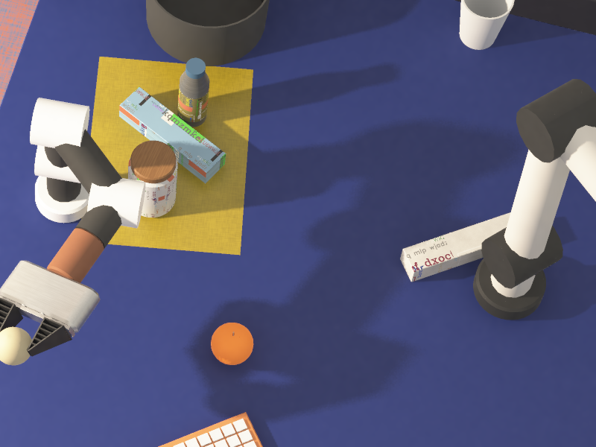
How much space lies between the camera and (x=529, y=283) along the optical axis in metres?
3.314

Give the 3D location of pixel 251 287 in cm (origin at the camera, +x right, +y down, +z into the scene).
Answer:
(-7.1, 9.6, 335.1)

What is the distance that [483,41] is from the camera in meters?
3.560

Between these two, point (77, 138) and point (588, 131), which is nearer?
point (588, 131)

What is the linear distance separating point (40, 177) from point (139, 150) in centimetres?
17.2

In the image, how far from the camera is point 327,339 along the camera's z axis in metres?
3.320

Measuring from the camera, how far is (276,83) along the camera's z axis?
11.570 ft

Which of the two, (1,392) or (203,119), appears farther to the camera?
(203,119)

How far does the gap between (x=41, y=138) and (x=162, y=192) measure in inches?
9.82

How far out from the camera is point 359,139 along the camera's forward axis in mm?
3490

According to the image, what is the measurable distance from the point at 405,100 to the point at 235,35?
295mm

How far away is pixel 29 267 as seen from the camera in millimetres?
3131

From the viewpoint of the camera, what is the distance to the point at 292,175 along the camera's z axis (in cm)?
344.9

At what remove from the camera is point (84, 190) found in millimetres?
3367

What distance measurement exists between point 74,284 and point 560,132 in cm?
71.3

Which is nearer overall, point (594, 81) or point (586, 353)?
point (586, 353)

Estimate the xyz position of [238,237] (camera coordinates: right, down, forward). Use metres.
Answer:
(-0.092, 0.021, 3.389)
